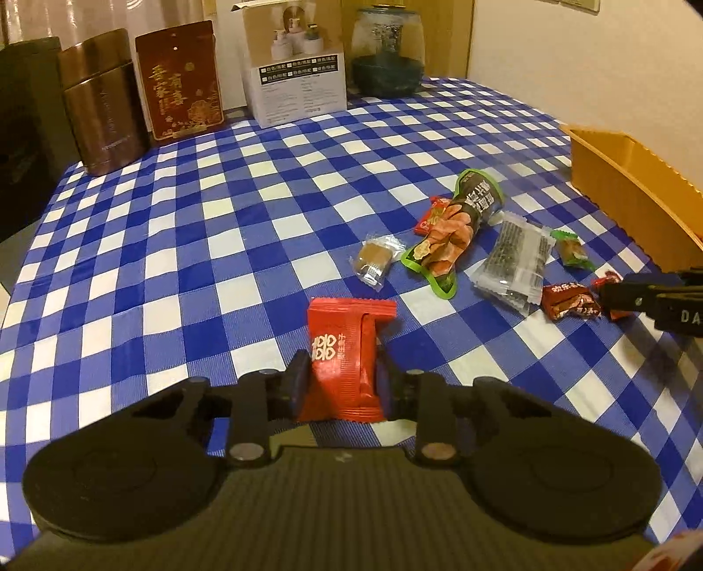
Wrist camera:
Question: distance from camera to pixel (573, 60)?
Answer: ~0.384 m

Question: distance from camera to pixel (572, 262)?
Answer: ~0.209 m

Question: distance from camera to pixel (236, 362)?
Answer: ~0.172 m

Question: distance from camera to pixel (472, 63)?
Answer: ~0.608 m

